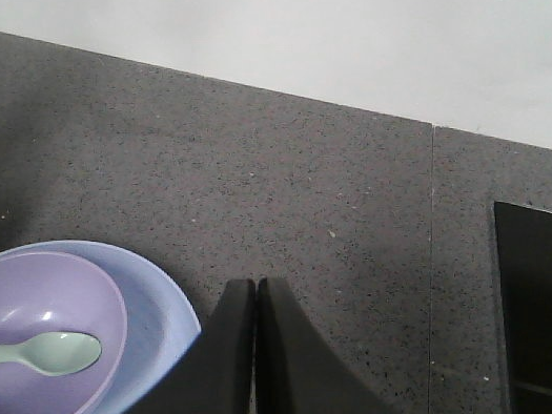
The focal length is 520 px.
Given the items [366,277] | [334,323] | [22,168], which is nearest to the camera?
[334,323]

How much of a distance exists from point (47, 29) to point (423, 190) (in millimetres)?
473

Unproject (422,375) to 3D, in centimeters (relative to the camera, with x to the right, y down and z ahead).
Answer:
(10.9, 12.6, 40.4)

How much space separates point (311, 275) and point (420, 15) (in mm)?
271

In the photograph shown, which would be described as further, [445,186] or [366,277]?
[445,186]

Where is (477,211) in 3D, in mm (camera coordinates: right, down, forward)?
(193, 4, 515)

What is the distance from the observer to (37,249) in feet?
1.37

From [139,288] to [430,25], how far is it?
0.36m

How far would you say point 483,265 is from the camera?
0.47 m

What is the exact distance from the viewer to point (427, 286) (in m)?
0.46

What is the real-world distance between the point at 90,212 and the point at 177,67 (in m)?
0.23

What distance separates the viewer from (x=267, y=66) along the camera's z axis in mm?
590

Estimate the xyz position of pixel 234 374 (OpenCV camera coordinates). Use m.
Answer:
(-0.006, 0.025, 0.080)

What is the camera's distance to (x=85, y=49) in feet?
2.07

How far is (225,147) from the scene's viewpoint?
545 millimetres

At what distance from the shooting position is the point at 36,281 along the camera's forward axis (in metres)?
0.39

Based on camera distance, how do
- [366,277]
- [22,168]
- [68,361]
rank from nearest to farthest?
[68,361]
[366,277]
[22,168]

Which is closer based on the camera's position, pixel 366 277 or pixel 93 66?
pixel 366 277

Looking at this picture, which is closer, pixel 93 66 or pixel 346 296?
pixel 346 296

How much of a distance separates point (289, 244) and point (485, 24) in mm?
276

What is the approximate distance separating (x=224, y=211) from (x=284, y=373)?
0.41 metres

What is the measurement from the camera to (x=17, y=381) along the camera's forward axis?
363 mm

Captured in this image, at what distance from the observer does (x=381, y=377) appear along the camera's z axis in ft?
1.31
